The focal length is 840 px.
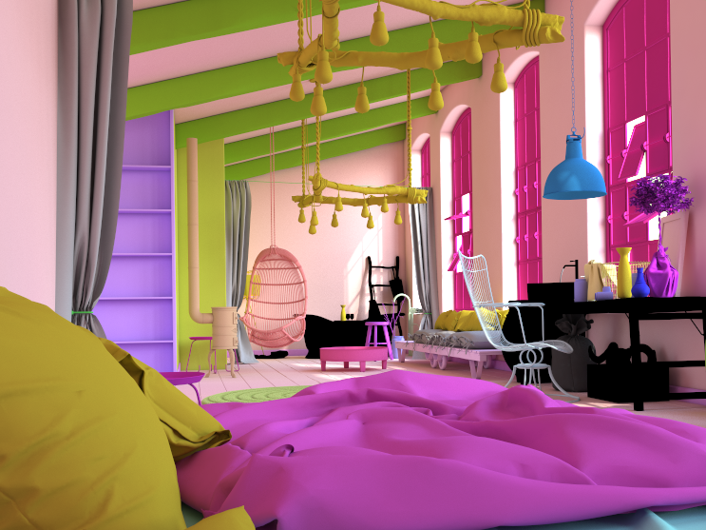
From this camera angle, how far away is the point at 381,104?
42.1 feet

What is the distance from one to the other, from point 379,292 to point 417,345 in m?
3.88

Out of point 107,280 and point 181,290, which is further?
point 181,290

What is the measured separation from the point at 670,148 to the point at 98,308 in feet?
19.7

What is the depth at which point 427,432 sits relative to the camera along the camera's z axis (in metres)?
2.34

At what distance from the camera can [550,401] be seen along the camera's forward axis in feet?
7.94

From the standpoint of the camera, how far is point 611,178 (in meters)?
8.20

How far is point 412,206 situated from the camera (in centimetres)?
1346

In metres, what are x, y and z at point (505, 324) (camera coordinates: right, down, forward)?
(1.55, 0.61, 8.54)

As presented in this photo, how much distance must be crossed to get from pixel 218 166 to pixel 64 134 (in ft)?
22.7

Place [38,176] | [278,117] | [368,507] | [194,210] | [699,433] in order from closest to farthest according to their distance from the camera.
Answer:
[368,507]
[699,433]
[38,176]
[194,210]
[278,117]

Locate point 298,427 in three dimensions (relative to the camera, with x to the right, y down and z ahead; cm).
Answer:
(-17, 50, 255)

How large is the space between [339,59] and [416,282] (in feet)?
25.8

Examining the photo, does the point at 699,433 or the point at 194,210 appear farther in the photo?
the point at 194,210

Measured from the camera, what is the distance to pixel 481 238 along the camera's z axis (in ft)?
36.9

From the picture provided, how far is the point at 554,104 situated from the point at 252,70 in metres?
3.18

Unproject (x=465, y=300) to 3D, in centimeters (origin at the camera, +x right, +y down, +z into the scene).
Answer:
(168, 53, 1260)

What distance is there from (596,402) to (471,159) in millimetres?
6294

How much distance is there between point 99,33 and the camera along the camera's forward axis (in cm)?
468

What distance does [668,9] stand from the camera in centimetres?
726

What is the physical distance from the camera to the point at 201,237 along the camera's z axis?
11385 millimetres

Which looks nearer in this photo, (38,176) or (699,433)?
(699,433)

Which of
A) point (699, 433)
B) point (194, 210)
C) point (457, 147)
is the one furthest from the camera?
point (457, 147)
